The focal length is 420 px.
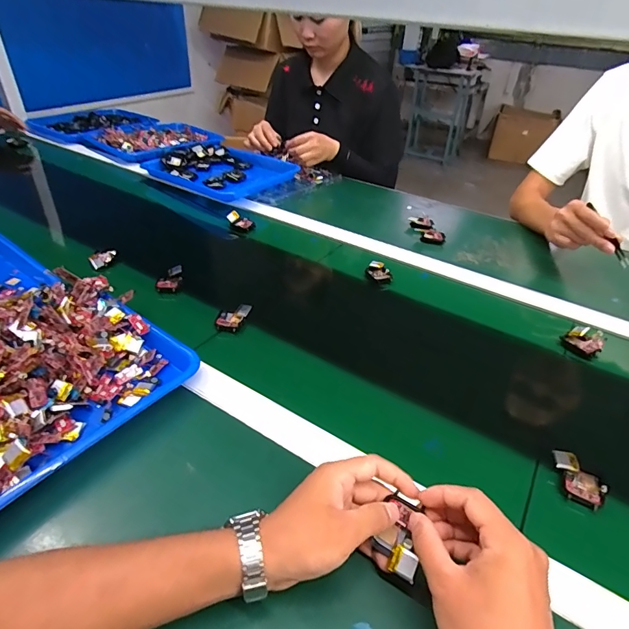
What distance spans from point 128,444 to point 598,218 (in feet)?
2.388

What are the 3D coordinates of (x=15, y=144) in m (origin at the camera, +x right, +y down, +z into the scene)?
(-0.786, -0.447, 1.101)

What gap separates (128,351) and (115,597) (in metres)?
0.284

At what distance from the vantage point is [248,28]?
1.809 metres

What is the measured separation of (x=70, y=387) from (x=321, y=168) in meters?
0.794

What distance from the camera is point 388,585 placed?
33.3cm

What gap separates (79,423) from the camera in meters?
0.429

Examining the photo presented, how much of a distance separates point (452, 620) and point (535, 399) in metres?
0.892

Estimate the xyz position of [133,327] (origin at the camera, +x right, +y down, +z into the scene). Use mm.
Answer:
(-220, 15, 511)

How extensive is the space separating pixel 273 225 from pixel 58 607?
68.1cm

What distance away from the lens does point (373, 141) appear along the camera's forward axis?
1.078m

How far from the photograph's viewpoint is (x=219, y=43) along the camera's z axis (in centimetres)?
208.0

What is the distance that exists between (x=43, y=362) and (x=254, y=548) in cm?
29.8

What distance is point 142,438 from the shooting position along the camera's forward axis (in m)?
0.430

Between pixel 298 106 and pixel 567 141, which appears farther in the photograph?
pixel 298 106

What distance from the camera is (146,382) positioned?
47.5 cm

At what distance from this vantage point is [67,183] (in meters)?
1.294

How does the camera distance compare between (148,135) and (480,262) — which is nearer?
(480,262)

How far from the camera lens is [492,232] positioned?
881mm

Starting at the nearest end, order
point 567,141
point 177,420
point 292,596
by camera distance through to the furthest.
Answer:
point 292,596 → point 177,420 → point 567,141

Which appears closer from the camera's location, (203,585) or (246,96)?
(203,585)

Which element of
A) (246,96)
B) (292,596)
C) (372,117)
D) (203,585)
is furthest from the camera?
(246,96)

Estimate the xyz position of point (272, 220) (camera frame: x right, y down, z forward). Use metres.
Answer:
(-0.085, -0.188, 0.838)
